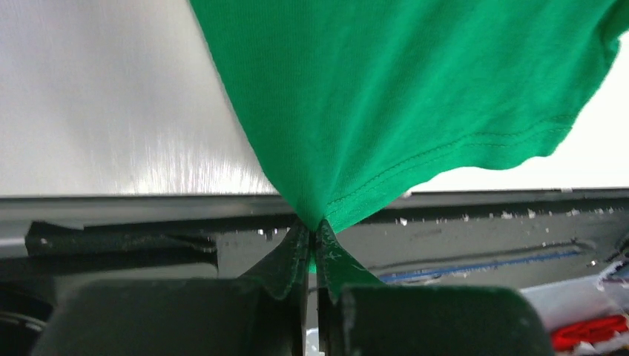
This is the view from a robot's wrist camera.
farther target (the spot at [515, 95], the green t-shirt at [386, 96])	spot at [515, 95]
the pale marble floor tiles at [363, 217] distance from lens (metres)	No pale marble floor tiles in this image.
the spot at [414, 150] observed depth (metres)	0.157
